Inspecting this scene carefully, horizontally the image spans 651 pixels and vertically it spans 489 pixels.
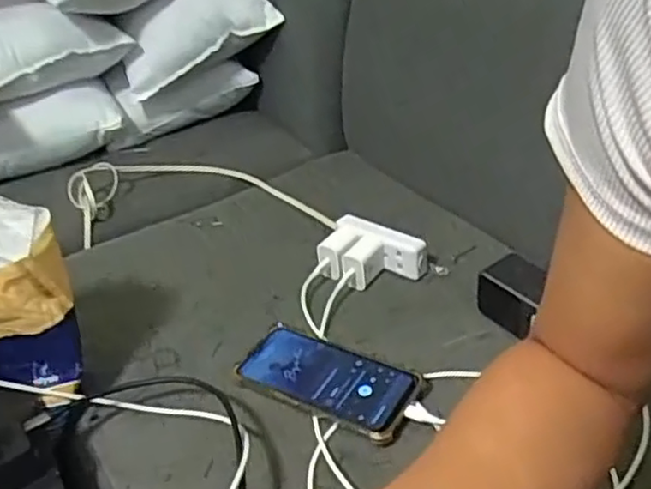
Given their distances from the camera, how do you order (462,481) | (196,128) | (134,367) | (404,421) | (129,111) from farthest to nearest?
(196,128) → (129,111) → (134,367) → (404,421) → (462,481)

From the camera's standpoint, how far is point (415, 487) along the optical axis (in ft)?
0.864

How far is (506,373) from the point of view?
1.117ft

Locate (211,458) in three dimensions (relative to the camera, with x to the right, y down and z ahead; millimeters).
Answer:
(-95, 178, 567)

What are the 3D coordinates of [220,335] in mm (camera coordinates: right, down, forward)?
(-107, 92, 694)

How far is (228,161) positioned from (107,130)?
19.3cm

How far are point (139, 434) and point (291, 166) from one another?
0.518 meters

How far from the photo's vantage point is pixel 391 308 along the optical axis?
0.715 metres

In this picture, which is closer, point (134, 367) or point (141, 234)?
point (134, 367)

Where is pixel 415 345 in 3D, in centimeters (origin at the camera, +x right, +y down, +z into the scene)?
(8.8, 9.8, 65.9)

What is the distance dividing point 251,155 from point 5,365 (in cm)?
51.0

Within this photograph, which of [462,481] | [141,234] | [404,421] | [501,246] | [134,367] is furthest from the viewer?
[141,234]

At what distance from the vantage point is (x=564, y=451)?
0.307 m

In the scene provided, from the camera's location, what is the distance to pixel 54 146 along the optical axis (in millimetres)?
1033

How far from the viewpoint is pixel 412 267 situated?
739mm

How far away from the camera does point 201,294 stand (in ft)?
2.501

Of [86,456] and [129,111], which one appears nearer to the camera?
[86,456]

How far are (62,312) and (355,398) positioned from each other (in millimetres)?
265

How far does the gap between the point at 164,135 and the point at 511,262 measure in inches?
27.08

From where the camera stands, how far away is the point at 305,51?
1.088m

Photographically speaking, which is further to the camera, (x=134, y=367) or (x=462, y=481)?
(x=134, y=367)

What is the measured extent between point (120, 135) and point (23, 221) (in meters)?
0.499

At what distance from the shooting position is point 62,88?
1.036 m
